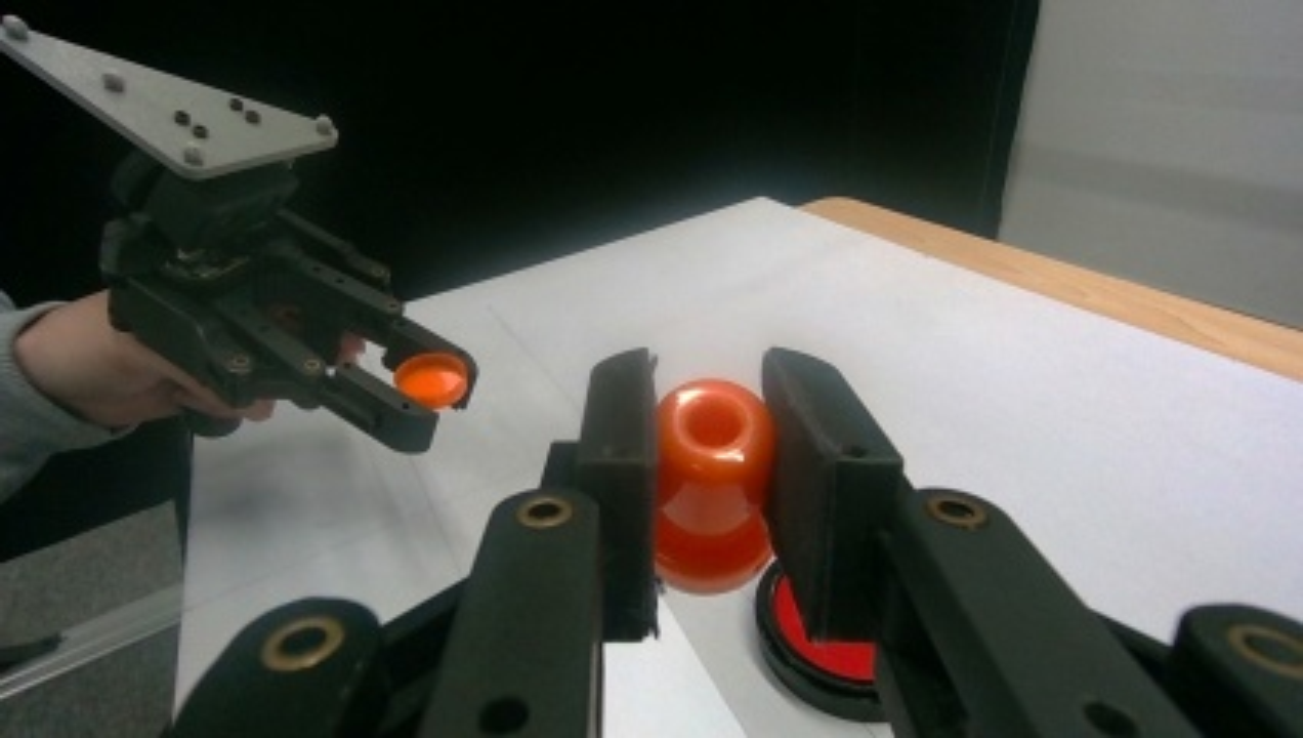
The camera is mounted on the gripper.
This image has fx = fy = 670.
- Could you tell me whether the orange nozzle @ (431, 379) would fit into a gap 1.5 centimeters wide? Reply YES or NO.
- NO.
